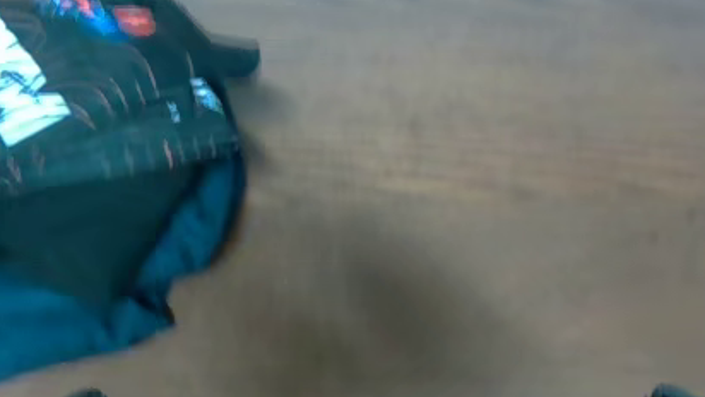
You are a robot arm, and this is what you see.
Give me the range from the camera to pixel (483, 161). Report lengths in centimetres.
About 41.7 cm.
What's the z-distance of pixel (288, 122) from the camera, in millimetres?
I'd estimate 444 mm.
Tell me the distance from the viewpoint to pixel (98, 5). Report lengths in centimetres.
34.0 cm from the camera.
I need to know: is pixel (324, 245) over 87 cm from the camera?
No
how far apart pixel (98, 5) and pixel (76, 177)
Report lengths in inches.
approx 4.6 in
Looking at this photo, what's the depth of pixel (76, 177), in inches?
Pixel (76, 177) sits about 11.3 in away.
